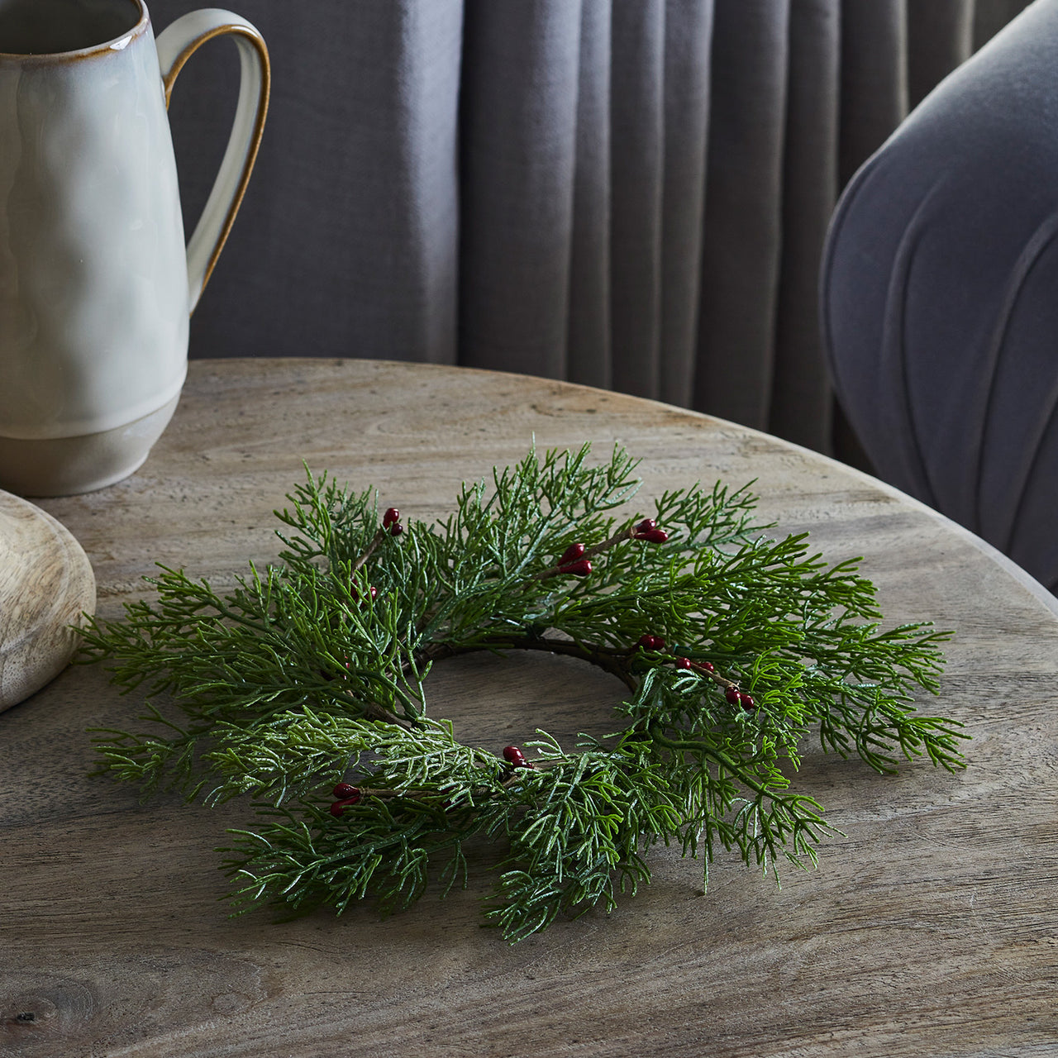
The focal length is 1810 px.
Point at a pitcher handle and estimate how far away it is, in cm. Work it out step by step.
Position in the image: (238, 139)
Opposite edges: (193, 310), (221, 11)
Apparent size = √((221 − 193)² + (310 − 11)²) = 300 px
Physical size ≈ 13.0 cm
Distance from the camera = focal length × physical size ÷ apparent size = 1810 × 13.0 ÷ 300 = 78.4 cm
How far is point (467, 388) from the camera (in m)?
0.862
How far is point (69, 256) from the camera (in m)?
0.704
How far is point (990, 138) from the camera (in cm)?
89.5
